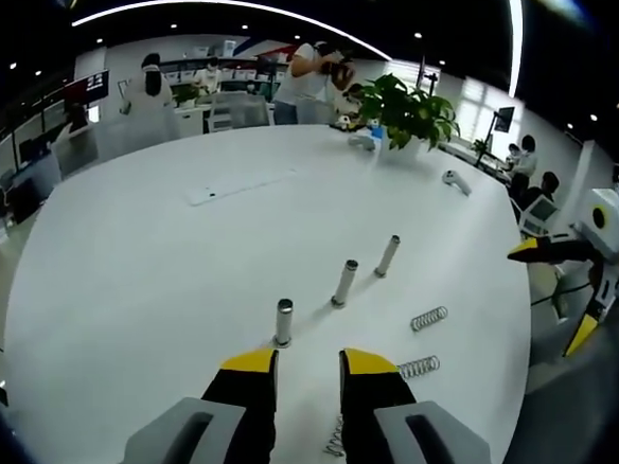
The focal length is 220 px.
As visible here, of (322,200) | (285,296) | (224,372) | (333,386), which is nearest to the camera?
(224,372)

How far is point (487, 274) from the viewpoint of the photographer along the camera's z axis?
11.93 inches

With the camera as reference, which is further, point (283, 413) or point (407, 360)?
point (407, 360)

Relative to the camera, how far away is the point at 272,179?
0.476m

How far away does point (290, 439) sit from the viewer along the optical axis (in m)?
0.113

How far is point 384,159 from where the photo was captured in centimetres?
76.9

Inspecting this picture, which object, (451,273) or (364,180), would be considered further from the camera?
(364,180)

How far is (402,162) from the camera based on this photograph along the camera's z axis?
0.745 meters

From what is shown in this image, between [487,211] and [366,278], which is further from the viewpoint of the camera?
[487,211]

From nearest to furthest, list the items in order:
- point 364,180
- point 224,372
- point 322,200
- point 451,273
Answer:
point 224,372 → point 451,273 → point 322,200 → point 364,180

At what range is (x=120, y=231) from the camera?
275mm

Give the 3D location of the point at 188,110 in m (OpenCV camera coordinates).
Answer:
(-1.486, -1.520, 2.182)

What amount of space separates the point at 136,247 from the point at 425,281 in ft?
1.356

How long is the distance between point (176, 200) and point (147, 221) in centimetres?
7.7

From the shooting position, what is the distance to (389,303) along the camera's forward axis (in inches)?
9.37

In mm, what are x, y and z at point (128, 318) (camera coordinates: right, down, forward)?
(-193, 87, 167)

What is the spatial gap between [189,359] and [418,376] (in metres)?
0.213

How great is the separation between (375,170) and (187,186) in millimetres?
522

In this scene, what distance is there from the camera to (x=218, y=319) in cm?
19.4

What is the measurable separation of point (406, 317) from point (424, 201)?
37.9 centimetres

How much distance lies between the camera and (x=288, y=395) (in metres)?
0.145

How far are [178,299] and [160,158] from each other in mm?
580

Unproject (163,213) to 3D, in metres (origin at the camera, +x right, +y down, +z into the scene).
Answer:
(-0.251, -0.036, 0.328)
